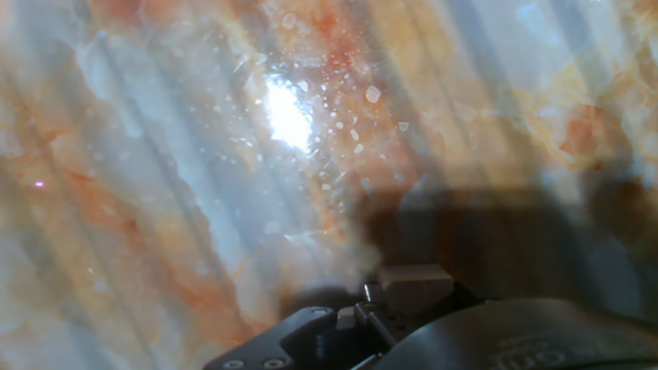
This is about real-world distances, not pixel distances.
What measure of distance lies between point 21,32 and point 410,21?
181 millimetres

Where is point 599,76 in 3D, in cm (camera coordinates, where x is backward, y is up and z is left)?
(-22.2, 5.3, -12.6)

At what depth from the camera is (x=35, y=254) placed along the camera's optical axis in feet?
0.721

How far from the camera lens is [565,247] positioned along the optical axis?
0.745ft

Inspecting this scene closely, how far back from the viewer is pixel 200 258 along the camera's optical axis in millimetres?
222

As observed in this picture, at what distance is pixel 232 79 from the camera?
8.60 inches

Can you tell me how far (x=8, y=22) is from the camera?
0.702ft

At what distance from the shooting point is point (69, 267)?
22.0 centimetres

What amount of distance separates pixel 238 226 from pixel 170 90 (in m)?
0.071

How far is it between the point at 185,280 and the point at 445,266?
0.125 metres

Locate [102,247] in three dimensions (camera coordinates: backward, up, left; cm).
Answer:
(-22.1, -2.8, 11.0)

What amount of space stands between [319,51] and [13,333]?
0.197 meters

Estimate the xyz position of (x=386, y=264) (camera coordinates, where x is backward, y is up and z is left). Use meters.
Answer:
(-0.225, -0.038, -0.024)

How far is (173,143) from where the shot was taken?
0.720 ft

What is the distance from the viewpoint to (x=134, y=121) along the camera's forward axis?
0.218 metres

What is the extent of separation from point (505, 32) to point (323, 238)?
0.130m

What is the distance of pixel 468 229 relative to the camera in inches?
8.86

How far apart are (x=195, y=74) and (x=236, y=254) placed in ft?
0.285
